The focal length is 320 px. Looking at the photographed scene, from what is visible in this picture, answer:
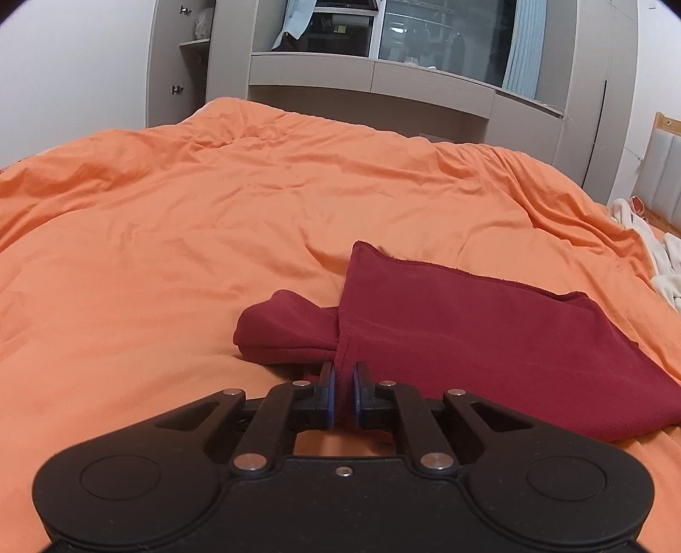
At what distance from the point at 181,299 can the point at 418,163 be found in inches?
28.67

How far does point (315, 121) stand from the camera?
1.02 m

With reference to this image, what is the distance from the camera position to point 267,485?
0.05 meters

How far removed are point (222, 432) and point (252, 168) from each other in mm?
777

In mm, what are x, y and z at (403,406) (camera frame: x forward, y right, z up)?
(89, 17, -33)

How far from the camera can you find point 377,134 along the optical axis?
36.79 inches

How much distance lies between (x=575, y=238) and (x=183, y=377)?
0.90 metres

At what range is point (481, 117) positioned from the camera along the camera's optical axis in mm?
1440

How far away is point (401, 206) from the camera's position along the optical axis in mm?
612

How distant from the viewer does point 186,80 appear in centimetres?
152.2

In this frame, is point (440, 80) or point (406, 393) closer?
point (406, 393)

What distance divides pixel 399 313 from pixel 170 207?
16.64 inches

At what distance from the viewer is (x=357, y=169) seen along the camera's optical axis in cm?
79.5

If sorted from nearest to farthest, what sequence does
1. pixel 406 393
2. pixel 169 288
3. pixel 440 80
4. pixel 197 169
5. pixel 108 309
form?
pixel 406 393
pixel 108 309
pixel 169 288
pixel 197 169
pixel 440 80

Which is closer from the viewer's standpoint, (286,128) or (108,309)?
(108,309)

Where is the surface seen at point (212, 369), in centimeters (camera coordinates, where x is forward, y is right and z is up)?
(16.6, -7.6, -4.2)

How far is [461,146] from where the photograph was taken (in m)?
0.85
